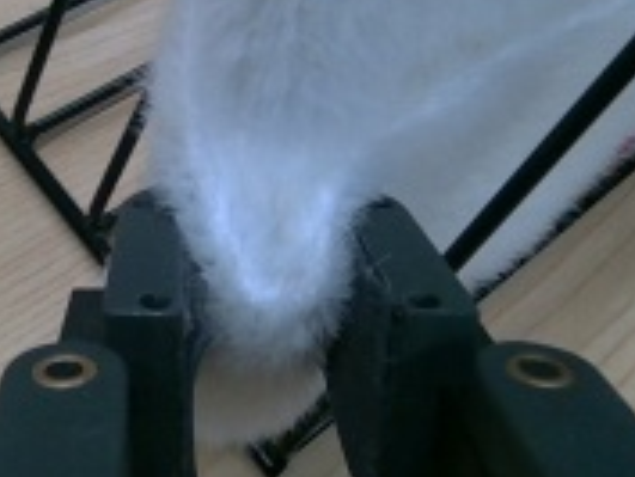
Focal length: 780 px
**The spot at pixel (x=579, y=396) closer than 5.3 cm to the lens?**
no

**The spot at pixel (x=48, y=295) closer than 30 cm to the lens?**
yes

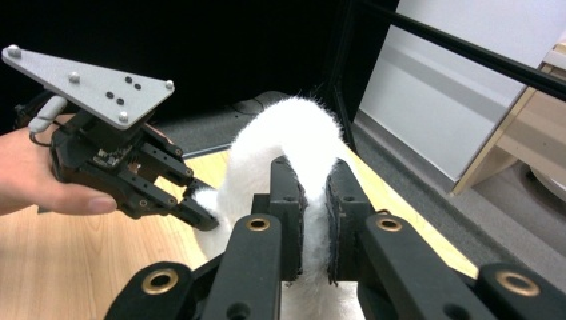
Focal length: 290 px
**The spot at pixel (x=389, y=196) closer than 30 cm to the lens?**
no

**The spot at pixel (x=234, y=34) closer than 200 cm to the lens?**
yes

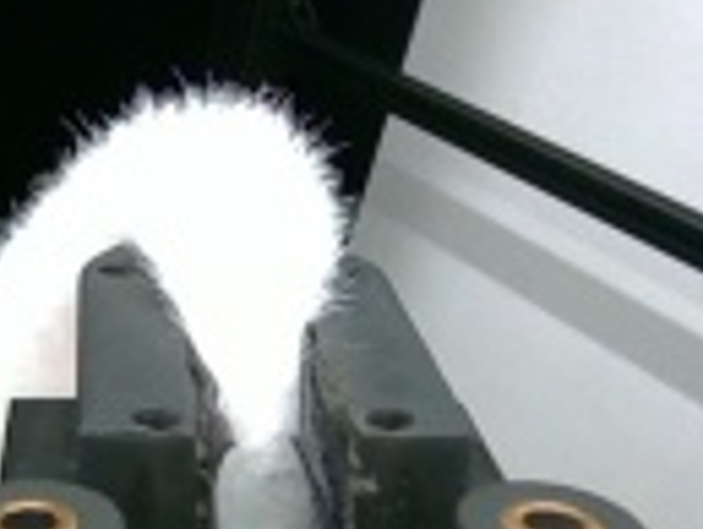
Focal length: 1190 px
**The spot at pixel (x=482, y=62) closer than 300 cm to the lens?**
yes

**The spot at pixel (x=247, y=29) closer than 77 cm to the lens?**
no

